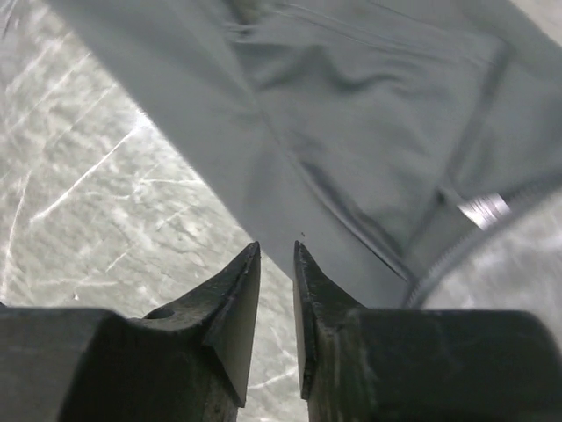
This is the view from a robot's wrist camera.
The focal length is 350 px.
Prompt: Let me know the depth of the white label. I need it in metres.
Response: 0.214 m

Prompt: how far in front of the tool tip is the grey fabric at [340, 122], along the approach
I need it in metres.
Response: 0.109 m

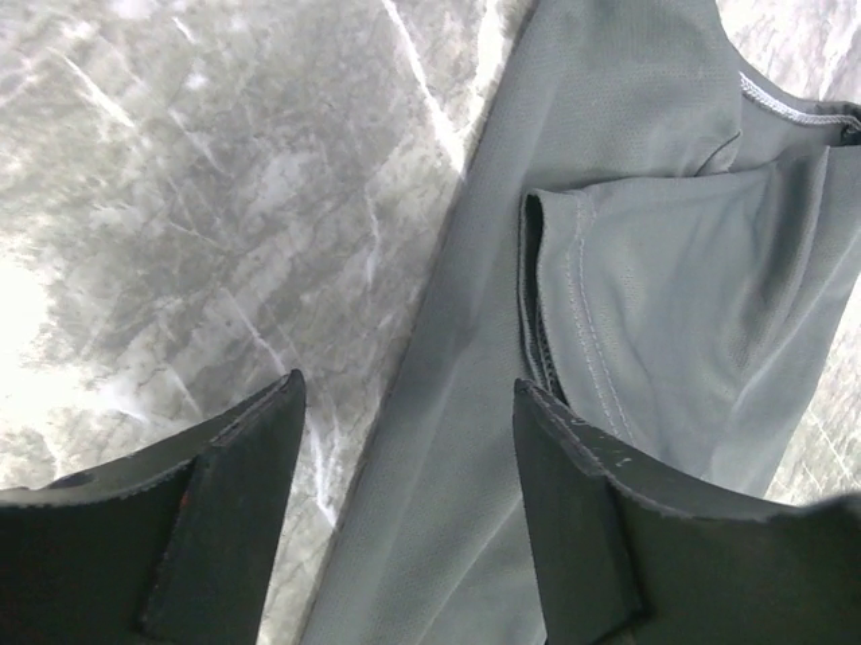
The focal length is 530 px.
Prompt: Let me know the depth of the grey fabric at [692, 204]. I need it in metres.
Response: 0.188 m

